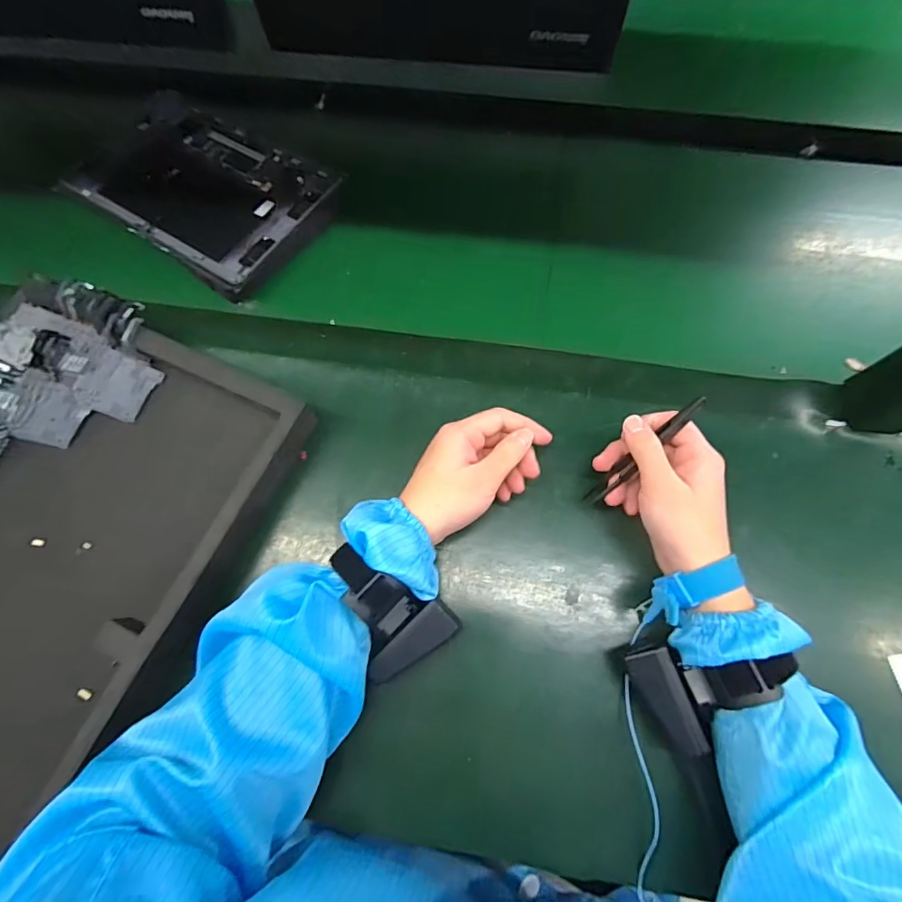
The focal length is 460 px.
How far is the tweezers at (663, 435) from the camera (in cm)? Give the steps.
Opposite edges: (585, 501), (705, 400)
Real span parallel to the image plane ≈ 11.8 cm
Span in the image = sqrt((705 - 585)^2 + (501 - 400)^2) = 157 px
Distance = focal length * real span / span in the image = 460 * 11.8 / 157 = 34.6 cm
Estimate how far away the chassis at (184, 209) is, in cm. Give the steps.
Opposite edges: (60, 185), (341, 176)
Real span parallel to the image plane ≈ 30.0 cm
Span in the image = sqrt((341 - 60)^2 + (185 - 176)^2) = 281 px
Distance = focal length * real span / span in the image = 460 * 30.0 / 281 = 49.1 cm
